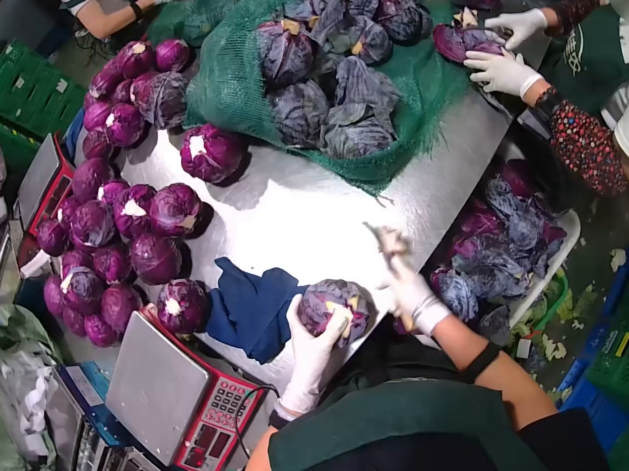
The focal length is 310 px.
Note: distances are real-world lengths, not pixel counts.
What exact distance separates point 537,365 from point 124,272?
1.635 meters

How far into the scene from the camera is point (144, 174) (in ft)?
2.425

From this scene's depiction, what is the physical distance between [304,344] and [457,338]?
0.231 meters

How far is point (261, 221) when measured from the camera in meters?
0.629

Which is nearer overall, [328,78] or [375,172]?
[375,172]

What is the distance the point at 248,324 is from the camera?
0.560m

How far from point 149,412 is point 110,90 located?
0.889m

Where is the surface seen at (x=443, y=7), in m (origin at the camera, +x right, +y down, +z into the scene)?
(0.349, -0.620, 0.619)

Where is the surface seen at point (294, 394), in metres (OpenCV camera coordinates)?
(-0.030, 0.235, 0.413)

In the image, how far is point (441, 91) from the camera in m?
0.578

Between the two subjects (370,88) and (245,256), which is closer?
(370,88)

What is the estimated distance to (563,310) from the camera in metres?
1.082

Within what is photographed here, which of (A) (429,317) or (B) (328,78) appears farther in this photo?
(B) (328,78)

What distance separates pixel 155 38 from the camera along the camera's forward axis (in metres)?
0.748

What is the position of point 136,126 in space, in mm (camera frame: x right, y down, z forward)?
(-487, -293, 705)

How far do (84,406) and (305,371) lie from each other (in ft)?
1.919

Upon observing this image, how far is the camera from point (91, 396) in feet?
1.813

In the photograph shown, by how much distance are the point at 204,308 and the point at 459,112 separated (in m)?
0.678

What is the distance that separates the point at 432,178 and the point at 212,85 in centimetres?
46.2

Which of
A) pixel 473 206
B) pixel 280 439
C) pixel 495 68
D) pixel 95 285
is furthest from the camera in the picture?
pixel 473 206

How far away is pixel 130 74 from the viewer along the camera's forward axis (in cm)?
68.7

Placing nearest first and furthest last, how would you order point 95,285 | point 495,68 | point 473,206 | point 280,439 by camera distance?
point 280,439
point 495,68
point 95,285
point 473,206

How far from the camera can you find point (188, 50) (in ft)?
2.424
